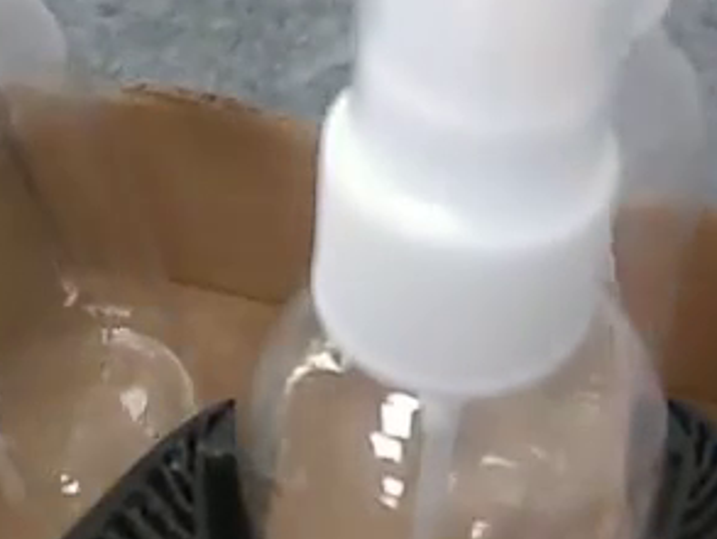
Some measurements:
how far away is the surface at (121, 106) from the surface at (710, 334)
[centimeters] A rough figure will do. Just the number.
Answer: 12
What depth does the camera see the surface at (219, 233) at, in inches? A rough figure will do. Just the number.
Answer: 9
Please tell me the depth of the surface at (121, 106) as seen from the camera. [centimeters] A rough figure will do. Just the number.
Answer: 21
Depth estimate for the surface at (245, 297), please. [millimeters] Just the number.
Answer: 248
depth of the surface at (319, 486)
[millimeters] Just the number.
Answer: 110
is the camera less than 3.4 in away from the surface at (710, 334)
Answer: no
